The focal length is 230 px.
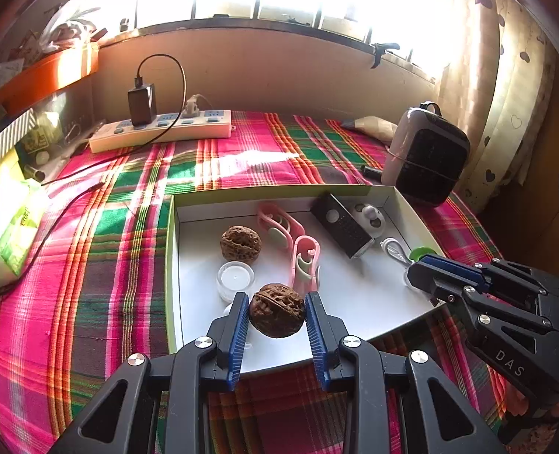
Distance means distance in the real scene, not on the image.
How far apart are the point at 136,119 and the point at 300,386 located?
0.41 metres

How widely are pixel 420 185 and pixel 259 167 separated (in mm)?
217

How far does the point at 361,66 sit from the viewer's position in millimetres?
437

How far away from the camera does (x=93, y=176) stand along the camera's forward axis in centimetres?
23.6

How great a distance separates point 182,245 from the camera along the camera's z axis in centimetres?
18.2

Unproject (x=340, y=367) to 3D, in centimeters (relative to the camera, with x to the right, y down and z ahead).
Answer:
(2.2, 4.8, 6.6)

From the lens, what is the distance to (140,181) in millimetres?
237

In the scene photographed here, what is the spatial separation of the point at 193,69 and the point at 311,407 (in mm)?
589

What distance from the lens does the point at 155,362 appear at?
6.3 centimetres

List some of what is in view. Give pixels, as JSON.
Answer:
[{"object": "box", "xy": [171, 248]}]

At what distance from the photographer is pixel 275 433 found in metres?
0.10

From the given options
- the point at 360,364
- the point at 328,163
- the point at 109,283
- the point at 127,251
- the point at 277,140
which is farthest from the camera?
the point at 277,140

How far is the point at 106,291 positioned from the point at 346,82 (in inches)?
24.14

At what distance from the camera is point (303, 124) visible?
0.43m

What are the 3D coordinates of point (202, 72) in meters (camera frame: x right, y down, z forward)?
(-0.170, -0.351, 0.402)

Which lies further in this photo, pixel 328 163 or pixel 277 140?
pixel 277 140

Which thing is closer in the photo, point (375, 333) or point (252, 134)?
point (375, 333)

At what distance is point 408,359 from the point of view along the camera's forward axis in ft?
0.20
